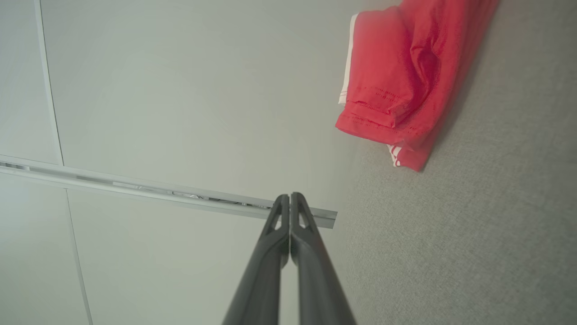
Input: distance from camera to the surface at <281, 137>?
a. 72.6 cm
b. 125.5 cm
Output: a. 72.6 cm
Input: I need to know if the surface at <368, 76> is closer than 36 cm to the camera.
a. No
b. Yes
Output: b. Yes
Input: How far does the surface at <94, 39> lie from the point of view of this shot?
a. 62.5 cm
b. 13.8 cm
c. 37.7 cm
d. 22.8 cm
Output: a. 62.5 cm
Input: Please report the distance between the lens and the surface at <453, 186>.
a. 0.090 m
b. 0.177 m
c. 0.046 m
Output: b. 0.177 m
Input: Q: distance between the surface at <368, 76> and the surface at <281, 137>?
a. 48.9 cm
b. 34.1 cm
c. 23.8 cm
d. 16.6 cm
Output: a. 48.9 cm
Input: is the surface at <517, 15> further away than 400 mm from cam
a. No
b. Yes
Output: a. No
